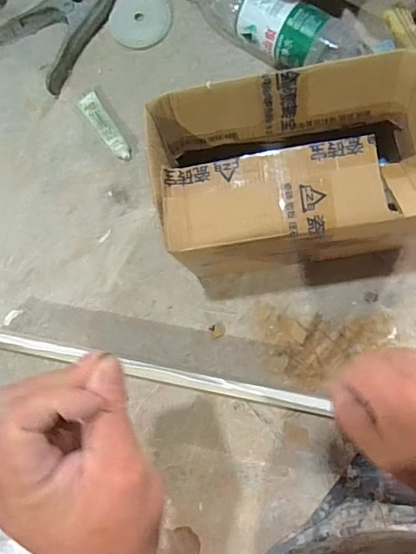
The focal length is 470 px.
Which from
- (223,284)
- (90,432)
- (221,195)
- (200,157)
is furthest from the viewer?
(223,284)

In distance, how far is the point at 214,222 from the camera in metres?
0.365

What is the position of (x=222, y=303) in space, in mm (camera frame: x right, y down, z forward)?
(16, 29, 518)

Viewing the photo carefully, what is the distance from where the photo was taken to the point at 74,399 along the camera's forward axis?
227mm

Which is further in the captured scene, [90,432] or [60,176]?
[60,176]

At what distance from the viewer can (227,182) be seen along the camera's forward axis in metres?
0.367

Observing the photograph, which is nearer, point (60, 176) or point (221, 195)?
point (221, 195)

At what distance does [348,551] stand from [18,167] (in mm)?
526

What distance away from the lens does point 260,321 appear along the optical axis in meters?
0.510

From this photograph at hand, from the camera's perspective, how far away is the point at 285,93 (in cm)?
39.2

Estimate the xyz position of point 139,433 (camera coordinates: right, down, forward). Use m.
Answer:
(-0.075, 0.172, 0.510)

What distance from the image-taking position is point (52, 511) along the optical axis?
0.710ft

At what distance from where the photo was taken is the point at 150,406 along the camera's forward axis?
516 millimetres

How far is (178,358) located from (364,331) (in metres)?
0.206

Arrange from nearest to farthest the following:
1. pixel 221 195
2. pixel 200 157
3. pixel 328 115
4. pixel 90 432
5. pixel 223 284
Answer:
pixel 90 432, pixel 221 195, pixel 328 115, pixel 200 157, pixel 223 284

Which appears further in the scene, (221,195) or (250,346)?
(250,346)

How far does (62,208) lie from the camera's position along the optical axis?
553 millimetres

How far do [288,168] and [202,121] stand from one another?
0.102 m

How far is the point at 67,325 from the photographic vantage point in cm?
53.6

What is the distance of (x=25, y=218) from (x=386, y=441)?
17.96 inches

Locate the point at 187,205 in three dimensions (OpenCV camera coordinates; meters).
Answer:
(-0.016, -0.056, 0.368)

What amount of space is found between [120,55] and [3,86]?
150 millimetres

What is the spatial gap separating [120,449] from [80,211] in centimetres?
37.1
